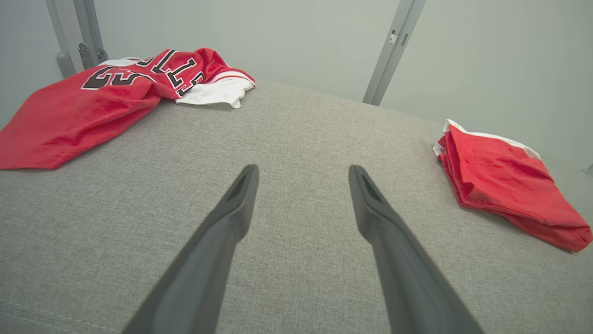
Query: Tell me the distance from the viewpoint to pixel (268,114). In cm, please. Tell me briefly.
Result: Along the camera's viewing axis, pixel (268,114) is 33.5 centimetres out.
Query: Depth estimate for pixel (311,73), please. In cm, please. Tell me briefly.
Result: Pixel (311,73) appears at a camera distance of 71.8 centimetres.
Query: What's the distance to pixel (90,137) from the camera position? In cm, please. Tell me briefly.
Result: From the lens, pixel (90,137) is about 22.0 centimetres away.
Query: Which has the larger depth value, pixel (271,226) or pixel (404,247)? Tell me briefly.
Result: Of the two, pixel (271,226) and pixel (404,247), the farther is pixel (271,226).
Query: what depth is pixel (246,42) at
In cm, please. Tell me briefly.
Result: In this image, the depth of pixel (246,42) is roughly 67.5 centimetres.
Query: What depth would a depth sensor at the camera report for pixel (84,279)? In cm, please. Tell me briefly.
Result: The distance between the lens and pixel (84,279) is 14.7 centimetres.
